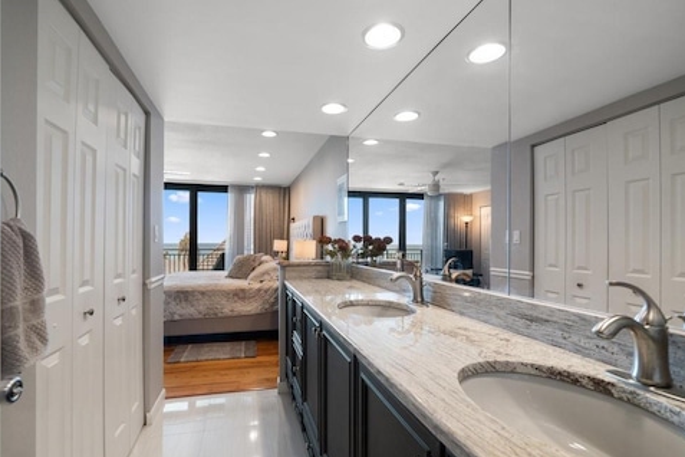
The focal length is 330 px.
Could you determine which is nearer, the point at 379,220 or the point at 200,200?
the point at 379,220

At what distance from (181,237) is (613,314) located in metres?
7.29

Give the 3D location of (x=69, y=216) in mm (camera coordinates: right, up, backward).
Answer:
(-1046, 43, -1195)

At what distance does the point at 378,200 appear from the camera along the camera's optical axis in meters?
2.47

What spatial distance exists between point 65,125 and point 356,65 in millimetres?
1405

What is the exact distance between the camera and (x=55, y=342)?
1.09 m

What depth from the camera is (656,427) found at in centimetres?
64

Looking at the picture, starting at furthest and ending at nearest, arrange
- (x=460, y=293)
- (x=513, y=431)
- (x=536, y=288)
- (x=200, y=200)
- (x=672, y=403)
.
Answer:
(x=200, y=200), (x=460, y=293), (x=536, y=288), (x=672, y=403), (x=513, y=431)

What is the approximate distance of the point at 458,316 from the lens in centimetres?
143

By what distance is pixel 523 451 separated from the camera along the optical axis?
49 centimetres

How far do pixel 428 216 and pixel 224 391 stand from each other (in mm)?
2201

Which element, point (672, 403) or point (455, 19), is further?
point (455, 19)

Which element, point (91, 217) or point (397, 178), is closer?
point (91, 217)

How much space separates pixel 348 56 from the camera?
5.86 ft

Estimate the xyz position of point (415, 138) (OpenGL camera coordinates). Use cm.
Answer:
(43, 53, -201)

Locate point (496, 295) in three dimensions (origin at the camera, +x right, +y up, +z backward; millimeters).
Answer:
(595, -267, -1290)

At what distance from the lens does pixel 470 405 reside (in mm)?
634

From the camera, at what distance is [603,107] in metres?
0.97

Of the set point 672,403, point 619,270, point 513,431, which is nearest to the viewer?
point 513,431

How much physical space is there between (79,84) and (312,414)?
6.05 feet

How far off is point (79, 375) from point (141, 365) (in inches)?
32.3

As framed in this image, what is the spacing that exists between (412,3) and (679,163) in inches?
43.0

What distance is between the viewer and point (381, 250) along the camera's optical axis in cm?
242
